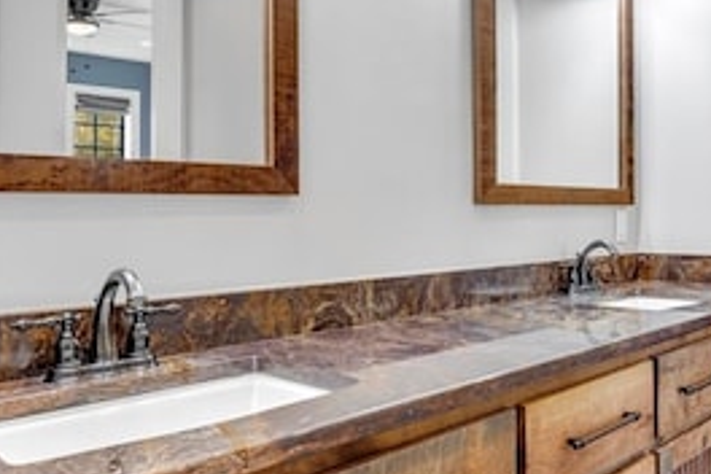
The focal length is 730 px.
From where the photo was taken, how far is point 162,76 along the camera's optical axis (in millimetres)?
1425

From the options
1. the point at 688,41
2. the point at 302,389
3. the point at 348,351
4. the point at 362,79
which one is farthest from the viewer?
the point at 688,41

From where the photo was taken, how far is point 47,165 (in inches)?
50.6

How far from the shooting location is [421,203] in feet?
5.90

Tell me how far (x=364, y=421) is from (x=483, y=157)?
1.14m

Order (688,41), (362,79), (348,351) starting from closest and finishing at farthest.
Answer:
(348,351) < (362,79) < (688,41)

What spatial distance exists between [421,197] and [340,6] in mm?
484

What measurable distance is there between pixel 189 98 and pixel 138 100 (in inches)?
3.7

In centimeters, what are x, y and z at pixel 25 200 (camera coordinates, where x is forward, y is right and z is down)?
(128, -49, -6)

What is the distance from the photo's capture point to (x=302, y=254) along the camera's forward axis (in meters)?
1.58

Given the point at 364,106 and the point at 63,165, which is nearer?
the point at 63,165

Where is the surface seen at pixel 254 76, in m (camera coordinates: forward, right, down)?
(1.51, -0.18, -0.32)

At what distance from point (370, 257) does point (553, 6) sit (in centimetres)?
104

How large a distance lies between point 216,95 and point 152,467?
2.81 ft

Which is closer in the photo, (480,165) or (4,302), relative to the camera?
(4,302)

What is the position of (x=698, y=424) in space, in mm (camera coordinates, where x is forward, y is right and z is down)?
(1557, 789, 433)

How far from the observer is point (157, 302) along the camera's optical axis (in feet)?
4.57

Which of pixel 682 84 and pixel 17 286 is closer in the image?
pixel 17 286

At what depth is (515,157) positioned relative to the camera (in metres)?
2.02

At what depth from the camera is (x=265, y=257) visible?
153cm

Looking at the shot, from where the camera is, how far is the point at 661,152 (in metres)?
2.33

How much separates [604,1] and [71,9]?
5.46ft

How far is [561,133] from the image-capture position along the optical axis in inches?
85.2
